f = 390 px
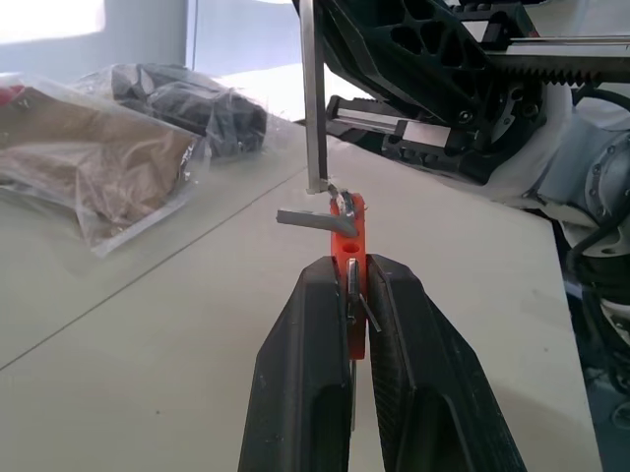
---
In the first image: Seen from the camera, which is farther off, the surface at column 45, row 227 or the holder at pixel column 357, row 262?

The surface at column 45, row 227.

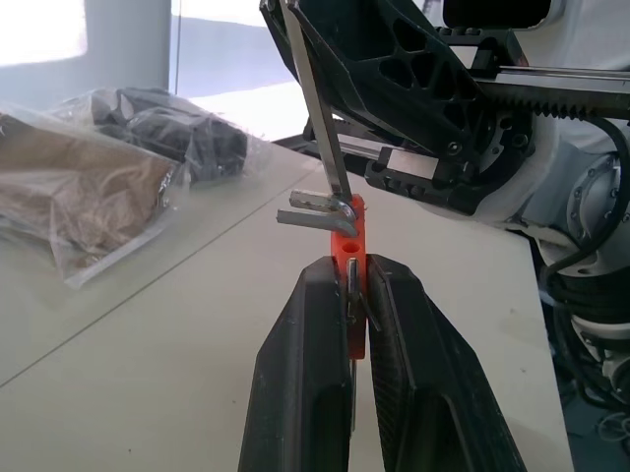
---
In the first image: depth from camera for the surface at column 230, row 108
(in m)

0.50 meters.

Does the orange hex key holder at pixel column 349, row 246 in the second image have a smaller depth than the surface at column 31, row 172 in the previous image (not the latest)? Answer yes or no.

Yes.

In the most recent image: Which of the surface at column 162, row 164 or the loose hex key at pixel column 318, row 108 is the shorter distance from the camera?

The loose hex key at pixel column 318, row 108.

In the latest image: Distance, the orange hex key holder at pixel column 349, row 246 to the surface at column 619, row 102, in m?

0.07 meters.

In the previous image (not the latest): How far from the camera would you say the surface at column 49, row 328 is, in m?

0.26 meters.

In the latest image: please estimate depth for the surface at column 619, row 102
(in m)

0.09 meters.

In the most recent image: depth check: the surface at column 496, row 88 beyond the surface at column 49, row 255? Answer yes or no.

No.

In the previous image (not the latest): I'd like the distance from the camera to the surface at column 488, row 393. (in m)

0.06 meters.

